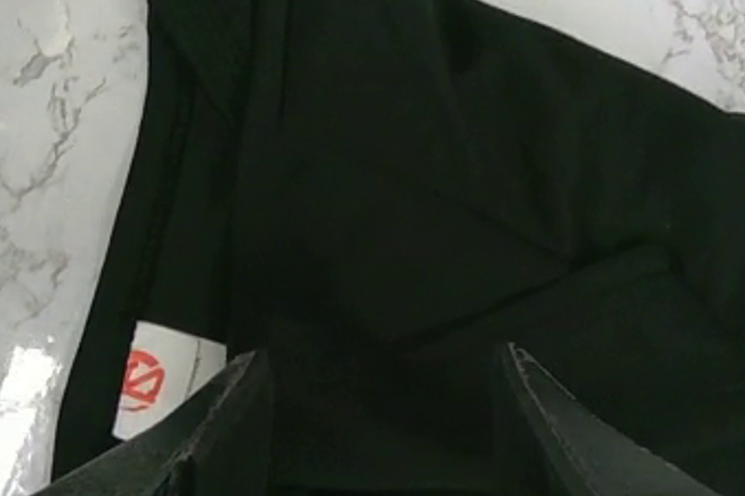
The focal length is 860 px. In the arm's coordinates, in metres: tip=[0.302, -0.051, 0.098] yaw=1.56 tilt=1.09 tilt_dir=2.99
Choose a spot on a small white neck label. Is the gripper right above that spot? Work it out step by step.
Small white neck label: at (172, 363)
Going straight down, the gripper lands at: (301, 394)
Gap right in the image ≈ -0.033 m
Gap up in the image ≈ 0.008 m
Image right, in the arm's axes = (cos(yaw), sin(yaw)) = (cos(1.56), sin(1.56)) = (0.011, 1.000)
Image up, in the arm's axes = (-sin(yaw), cos(yaw)) = (-1.000, 0.011)
Move = gap right × image right + gap up × image up = -0.033 × (0.011, 1.000) + 0.008 × (-1.000, 0.011) = (-0.008, -0.033) m
New position = tip + move = (0.302, -0.051) + (-0.008, -0.033) = (0.294, -0.084) m
Length of the move = √((-0.008)² + (-0.033)²) = 0.034 m
Lined up (within 0.02 m)? 0.034 ≥ 0.02, so no
